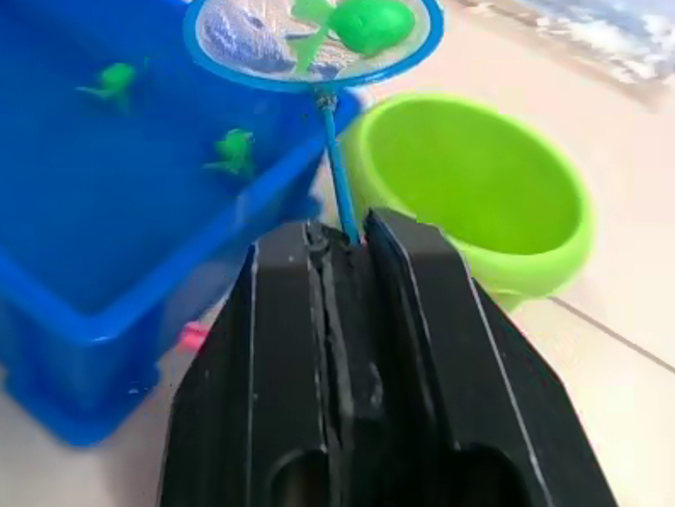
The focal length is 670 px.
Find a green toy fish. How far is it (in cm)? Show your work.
Location: (369, 24)
Endpoints: (299, 19), (409, 8)
Span in pixels = √((409 - 299)² + (19 - 8)²) = 111 px
Actual span ≈ 3.3 cm
Depth = focal length × actual span / span in pixels = 670 × 3.3 / 111 = 19.9 cm
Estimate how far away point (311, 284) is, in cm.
7.1
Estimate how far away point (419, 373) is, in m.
0.06
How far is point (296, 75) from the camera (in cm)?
19.2
